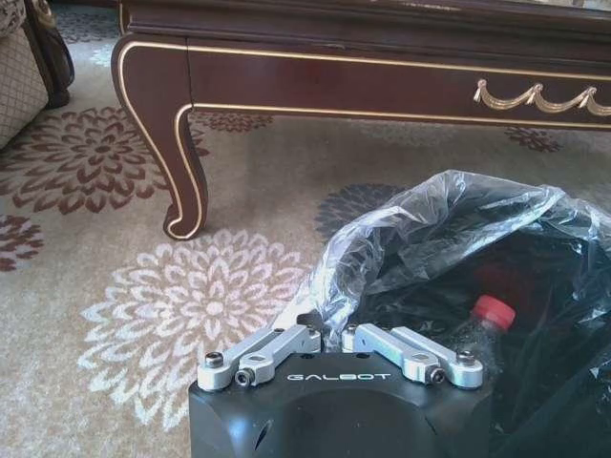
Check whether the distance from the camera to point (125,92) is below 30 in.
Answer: yes
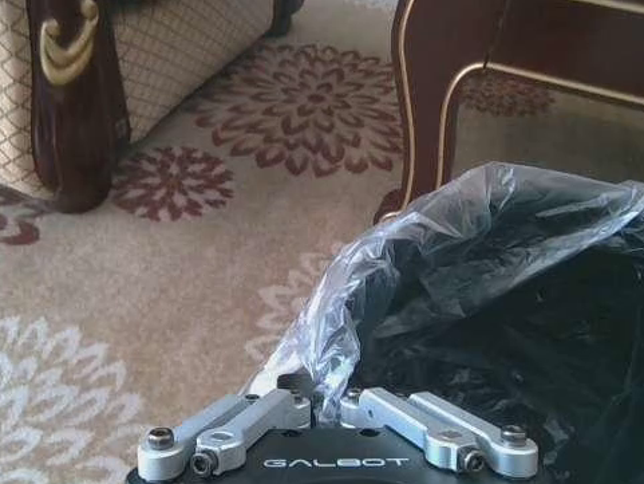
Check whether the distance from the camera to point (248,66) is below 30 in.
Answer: no
